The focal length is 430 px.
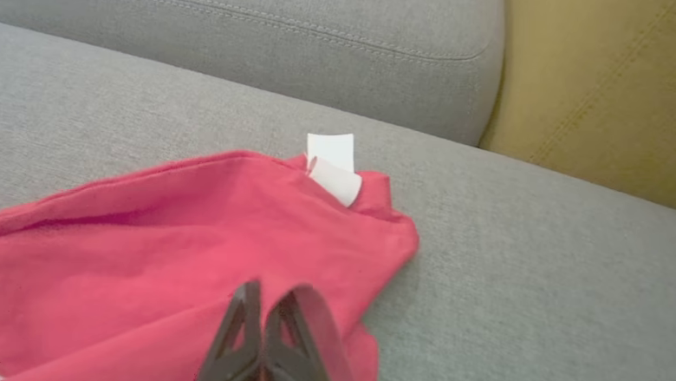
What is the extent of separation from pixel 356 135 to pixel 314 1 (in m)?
0.183

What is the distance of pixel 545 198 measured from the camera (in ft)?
0.948

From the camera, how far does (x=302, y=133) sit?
0.917 ft

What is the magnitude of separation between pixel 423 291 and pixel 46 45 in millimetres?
301

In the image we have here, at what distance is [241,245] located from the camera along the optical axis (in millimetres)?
179

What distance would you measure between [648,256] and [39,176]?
1.127ft

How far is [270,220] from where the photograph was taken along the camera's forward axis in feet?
0.598

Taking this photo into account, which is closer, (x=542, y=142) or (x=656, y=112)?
(x=656, y=112)

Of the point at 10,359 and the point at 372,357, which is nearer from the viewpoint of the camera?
the point at 10,359

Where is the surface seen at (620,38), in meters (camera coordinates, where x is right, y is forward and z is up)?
(0.196, 0.355, 0.105)

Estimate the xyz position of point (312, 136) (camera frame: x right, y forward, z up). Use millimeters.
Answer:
(-15, 239, 29)

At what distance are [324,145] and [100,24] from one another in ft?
1.031

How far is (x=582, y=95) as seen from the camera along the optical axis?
15.20 inches

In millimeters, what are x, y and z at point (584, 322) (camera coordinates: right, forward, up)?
(120, 225, -66)

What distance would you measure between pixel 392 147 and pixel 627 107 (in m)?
0.195

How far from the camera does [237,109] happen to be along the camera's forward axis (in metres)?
0.280

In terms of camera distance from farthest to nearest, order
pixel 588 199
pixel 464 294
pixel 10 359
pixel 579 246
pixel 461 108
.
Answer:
pixel 461 108 → pixel 588 199 → pixel 579 246 → pixel 464 294 → pixel 10 359

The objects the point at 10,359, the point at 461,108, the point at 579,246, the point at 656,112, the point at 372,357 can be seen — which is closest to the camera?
the point at 10,359

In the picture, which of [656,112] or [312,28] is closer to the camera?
[656,112]

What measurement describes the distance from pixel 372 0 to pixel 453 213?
0.842 ft

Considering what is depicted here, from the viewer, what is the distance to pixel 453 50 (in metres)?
0.438

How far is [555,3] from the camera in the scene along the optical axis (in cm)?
44.3

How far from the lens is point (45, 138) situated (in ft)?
0.722
